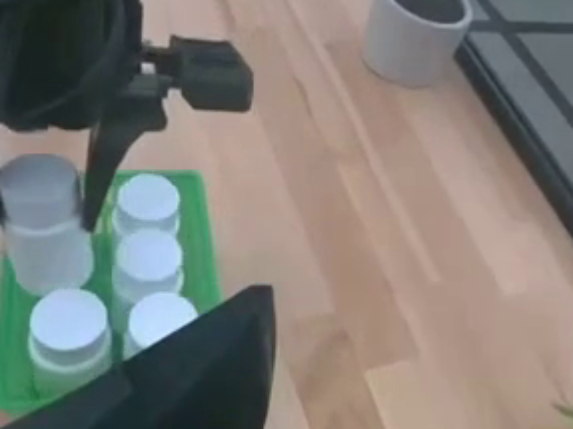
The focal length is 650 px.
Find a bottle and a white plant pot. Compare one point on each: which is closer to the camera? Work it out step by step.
Bottle: pixel (44, 236), depth ≈ 31.4 cm
White plant pot: pixel (410, 44), depth ≈ 61.5 cm
Compare the depths: 31.4 < 61.5
Answer: bottle
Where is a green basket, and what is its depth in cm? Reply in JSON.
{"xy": [14, 394], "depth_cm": 34.0}
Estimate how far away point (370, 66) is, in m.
0.649
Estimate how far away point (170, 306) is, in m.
0.346
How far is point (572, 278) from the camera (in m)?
0.558
